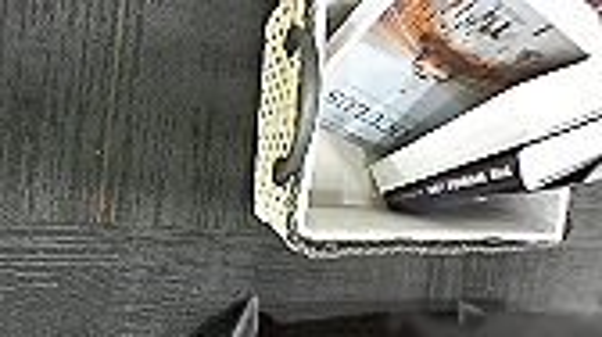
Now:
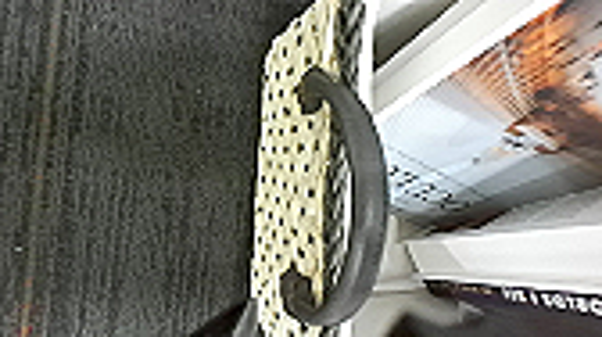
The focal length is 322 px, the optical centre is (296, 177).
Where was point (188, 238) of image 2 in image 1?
[209, 156]
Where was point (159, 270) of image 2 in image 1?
[189, 176]
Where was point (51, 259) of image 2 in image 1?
[118, 161]
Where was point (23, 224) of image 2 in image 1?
[101, 135]
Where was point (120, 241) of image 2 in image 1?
[163, 153]
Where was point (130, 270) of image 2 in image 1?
[170, 174]
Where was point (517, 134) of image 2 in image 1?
[420, 68]
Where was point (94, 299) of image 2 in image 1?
[146, 192]
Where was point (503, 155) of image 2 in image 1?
[417, 86]
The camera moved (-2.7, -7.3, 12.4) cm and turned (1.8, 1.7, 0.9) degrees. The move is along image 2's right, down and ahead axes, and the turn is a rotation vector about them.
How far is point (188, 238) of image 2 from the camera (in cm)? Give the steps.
In image 1: (209, 156)
Lens distortion: small
Without the rotation = (209, 156) rotated by (-1.8, -1.7, -0.9) degrees = (199, 167)
Shift in y = 167 − 238 = -71 px
Pixels from centre = 167 − 177 = -10 px
Depth = (focal length × move down − pixels from centre × move ahead) / shift = (322 × (-7.3) − (-10) × 12.4) / (-71) = (-2350.6 − (-124)) / (-71) = -2226.6 / (-71) = 31.4 cm
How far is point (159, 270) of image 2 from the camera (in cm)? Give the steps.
In image 1: (189, 176)
Lens distortion: small
Without the rotation = (189, 176) rotated by (-1.8, -1.7, -0.9) degrees = (178, 188)
Shift in y = 188 − 270 = -82 px
Pixels from centre = 188 − 177 = 11 px
Depth = (focal length × move down − pixels from centre × move ahead) / shift = (322 × (-7.3) − 11 × 12.4) / (-82) = (-2350.6 − 136.4) / (-82) = -2487 / (-82) = 30.3 cm
